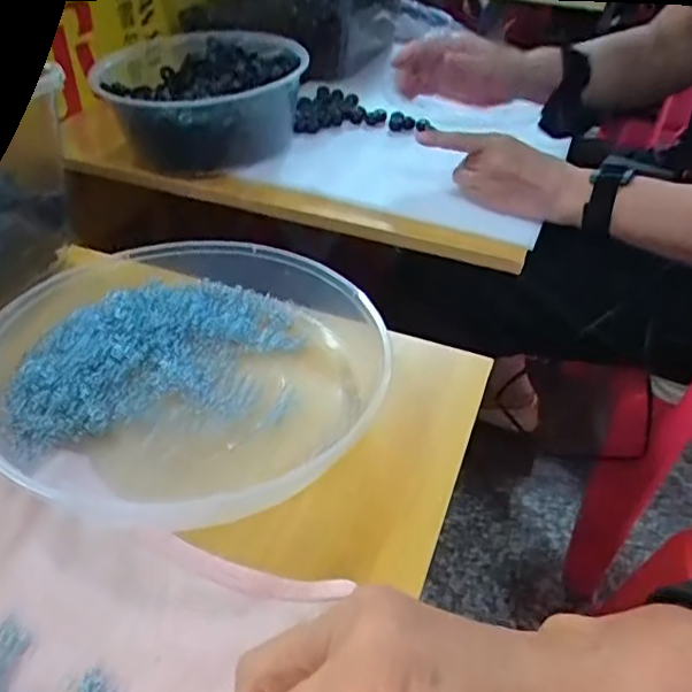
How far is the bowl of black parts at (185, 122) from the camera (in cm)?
72.6
